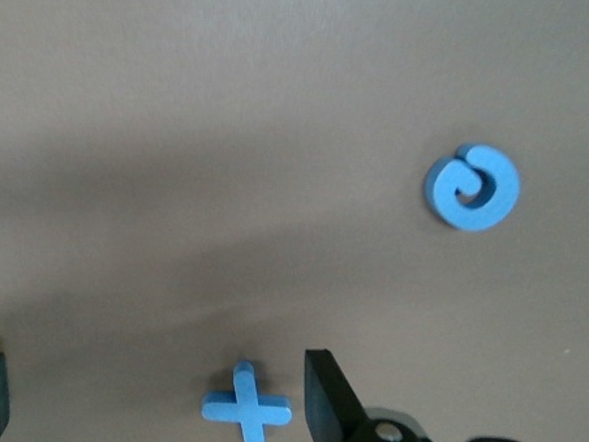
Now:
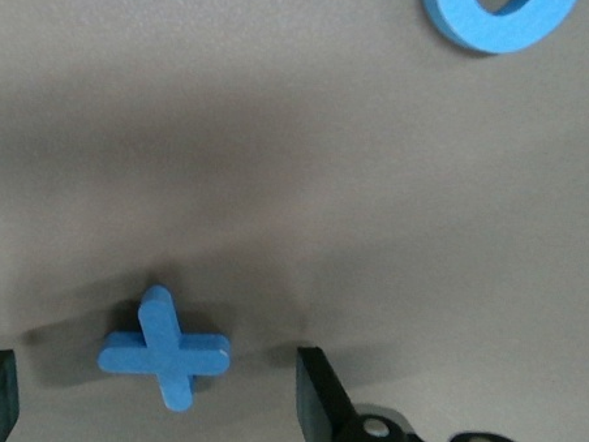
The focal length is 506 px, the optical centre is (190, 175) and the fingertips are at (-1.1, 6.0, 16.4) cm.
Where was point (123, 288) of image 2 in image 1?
[221, 362]
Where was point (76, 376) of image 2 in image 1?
[184, 422]
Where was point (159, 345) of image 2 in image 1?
[245, 402]
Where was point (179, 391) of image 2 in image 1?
[255, 435]
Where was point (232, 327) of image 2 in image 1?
[292, 392]
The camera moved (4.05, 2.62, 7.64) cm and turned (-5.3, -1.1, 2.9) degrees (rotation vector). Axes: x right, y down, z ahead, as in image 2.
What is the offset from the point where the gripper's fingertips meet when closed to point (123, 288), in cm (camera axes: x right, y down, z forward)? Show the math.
In image 1: (221, 362)
Lens distortion: small
With the camera's turn undone = (221, 362) rotated by (5.3, 1.1, -2.9) degrees = (238, 309)
Disparity in x = 238 − 123 = 115 px
Pixels from centre = 238 − 190 = 48 px
Depth = (focal length × move right − pixels from centre × move ahead) / disparity = (506 × 4.05 − 48 × 7.64) / 115 = (2049.3 − 366.72) / 115 = 1682.58 / 115 = 14.6 cm
Right of the camera = (x − centre x) × depth / focal length = (123 − 190) × 14.6 / 506 = -1.9 cm
Down from the camera = (y − centre y) × depth / focal length = (288 − 175) × 14.6 / 506 = 3.3 cm
Offset = (right, down, depth) − fingertips = (-1.9, 3.3, 14.6) − (-1.1, 6.0, 16.4) = (-0.8, -2.7, -1.8) cm
If I closed now, would that point be between the fingertips? no
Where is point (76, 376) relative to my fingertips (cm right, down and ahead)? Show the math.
In image 1: (184, 422)
Lens distortion: small
With the camera's turn undone = (184, 422) rotated by (5.3, 1.1, -2.9) degrees = (205, 366)
Disparity in x = 205 − 76 = 129 px
Pixels from centre = 205 − 190 = 15 px
Depth = (focal length × move right − pixels from centre × move ahead) / disparity = (506 × 4.05 − 15 × 7.64) / 129 = (2049.3 − 114.6) / 129 = 1934.7 / 129 = 15.0 cm
Right of the camera = (x − centre x) × depth / focal length = (76 − 190) × 15.0 / 506 = -3.4 cm
Down from the camera = (y − centre y) × depth / focal length = (376 − 175) × 15.0 / 506 = 6.0 cm
Offset = (right, down, depth) − fingertips = (-3.4, 6.0, 15.0) − (-1.1, 6.0, 16.4) = (-2.3, 0.0, -1.4) cm
If I closed now, would that point be between the fingertips? maybe
